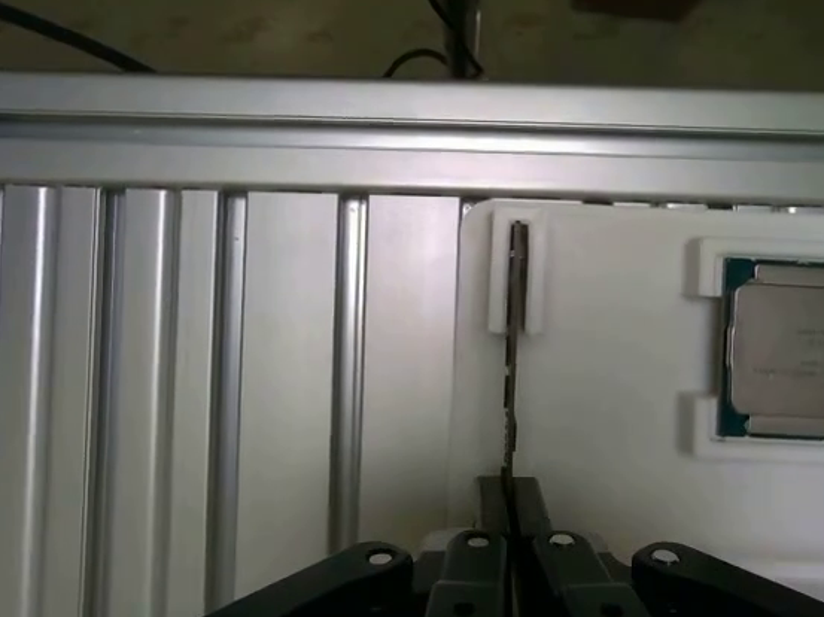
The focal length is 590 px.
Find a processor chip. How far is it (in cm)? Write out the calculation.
Pixel: (800, 365)
Endpoints: (794, 439), (804, 263)
Apparent size = √((804 − 794)² + (439 − 263)²) = 176 px
Real size ≈ 5.2 cm
Distance = focal length × real size ÷ apparent size = 590 × 5.2 ÷ 176 = 17.4 cm
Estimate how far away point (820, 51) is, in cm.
104.3
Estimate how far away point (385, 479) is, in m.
0.187
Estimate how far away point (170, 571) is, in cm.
18.8
